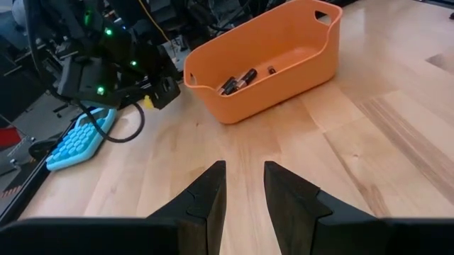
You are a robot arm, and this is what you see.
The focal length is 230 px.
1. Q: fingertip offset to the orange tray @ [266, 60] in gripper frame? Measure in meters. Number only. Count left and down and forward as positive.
(-0.053, -0.033, 0.314)
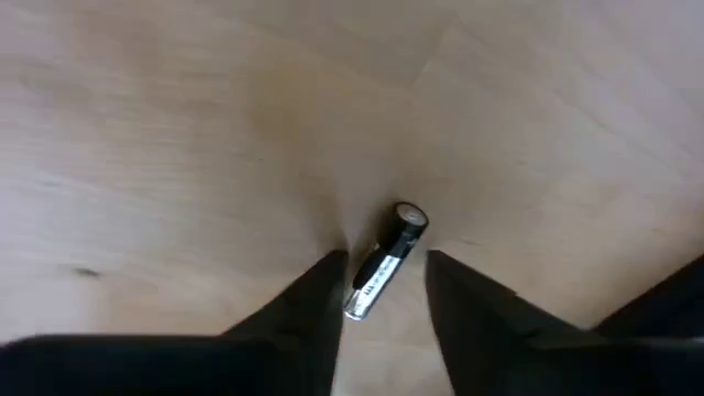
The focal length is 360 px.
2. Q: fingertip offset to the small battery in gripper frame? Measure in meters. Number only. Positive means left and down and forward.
(0.002, -0.006, -0.010)
